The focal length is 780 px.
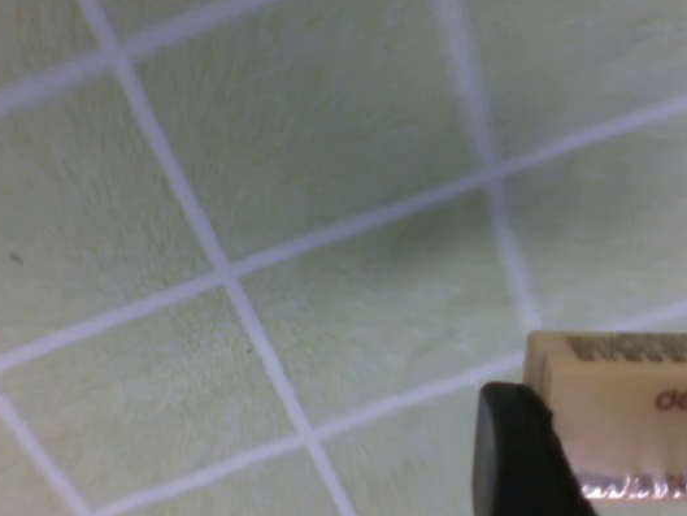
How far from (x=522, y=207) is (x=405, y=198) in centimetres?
2.6

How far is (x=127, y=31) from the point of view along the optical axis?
14.2 centimetres

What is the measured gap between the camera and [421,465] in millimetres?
197

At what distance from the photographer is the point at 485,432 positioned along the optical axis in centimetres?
10.3

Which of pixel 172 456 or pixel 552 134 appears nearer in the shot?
pixel 552 134

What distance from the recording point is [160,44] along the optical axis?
0.144 meters

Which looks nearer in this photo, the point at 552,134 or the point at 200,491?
the point at 552,134

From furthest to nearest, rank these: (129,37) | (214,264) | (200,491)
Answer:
(200,491) > (214,264) > (129,37)

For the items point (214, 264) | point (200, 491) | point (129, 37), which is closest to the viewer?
point (129, 37)

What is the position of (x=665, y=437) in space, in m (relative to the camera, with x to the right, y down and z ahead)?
(0.044, 0.024, 0.109)

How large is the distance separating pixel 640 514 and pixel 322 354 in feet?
0.325

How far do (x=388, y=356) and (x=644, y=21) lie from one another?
8.8 cm

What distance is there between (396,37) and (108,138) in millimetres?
59

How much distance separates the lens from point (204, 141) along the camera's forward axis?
0.504ft

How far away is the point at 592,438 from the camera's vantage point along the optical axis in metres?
0.108

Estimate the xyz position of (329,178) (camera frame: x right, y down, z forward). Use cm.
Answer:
(-0.3, -1.6, 16.0)

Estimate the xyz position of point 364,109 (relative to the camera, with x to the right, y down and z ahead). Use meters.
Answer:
(0.004, -0.029, 0.155)

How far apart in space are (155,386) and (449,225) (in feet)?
0.249

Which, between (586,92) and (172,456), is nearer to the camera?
(586,92)

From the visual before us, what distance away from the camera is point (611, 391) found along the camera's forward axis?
0.107 m

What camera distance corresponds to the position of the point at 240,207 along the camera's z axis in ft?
0.529

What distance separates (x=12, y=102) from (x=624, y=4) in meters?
0.117

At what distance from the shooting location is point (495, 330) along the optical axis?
0.597 ft
